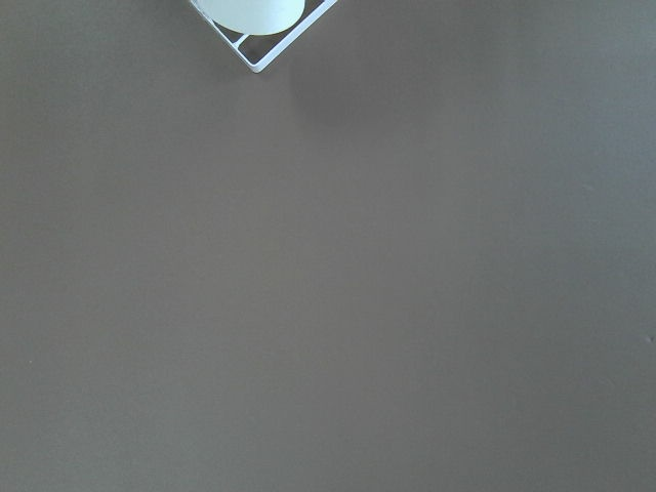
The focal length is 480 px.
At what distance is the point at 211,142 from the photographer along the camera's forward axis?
41.6 centimetres

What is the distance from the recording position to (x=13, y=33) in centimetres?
42.5

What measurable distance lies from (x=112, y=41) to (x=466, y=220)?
348 mm

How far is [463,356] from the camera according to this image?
1.323ft

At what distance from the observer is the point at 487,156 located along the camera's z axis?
40.5 centimetres

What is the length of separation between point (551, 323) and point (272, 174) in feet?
0.882

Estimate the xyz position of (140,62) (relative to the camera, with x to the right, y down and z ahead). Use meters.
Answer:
(-0.165, -0.165, 0.419)

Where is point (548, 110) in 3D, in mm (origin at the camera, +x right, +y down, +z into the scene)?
(187, -118, 404)

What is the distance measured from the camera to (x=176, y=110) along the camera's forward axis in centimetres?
41.7

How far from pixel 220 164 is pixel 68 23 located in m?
0.189

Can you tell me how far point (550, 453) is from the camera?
398 millimetres

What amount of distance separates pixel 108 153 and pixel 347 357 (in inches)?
10.83

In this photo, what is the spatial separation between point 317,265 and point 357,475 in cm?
18.1

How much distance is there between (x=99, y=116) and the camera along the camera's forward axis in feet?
1.379

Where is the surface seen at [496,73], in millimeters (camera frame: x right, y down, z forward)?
(143, -150, 406)

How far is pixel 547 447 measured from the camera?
39.9cm

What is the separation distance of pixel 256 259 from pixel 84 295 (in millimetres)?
155

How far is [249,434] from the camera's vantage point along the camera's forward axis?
1.343ft
